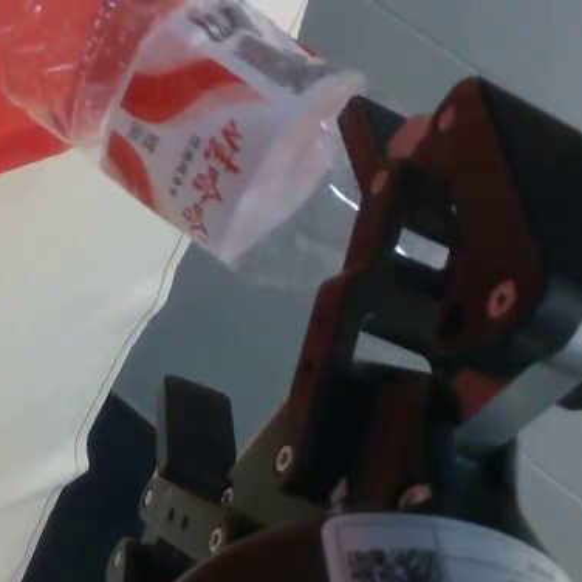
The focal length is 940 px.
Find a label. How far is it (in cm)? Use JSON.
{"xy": [219, 84], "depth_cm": 26.1}
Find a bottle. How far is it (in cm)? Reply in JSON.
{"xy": [192, 99], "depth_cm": 26.4}
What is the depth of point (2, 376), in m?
0.65
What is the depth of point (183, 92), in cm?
26.5
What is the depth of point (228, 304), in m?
1.57
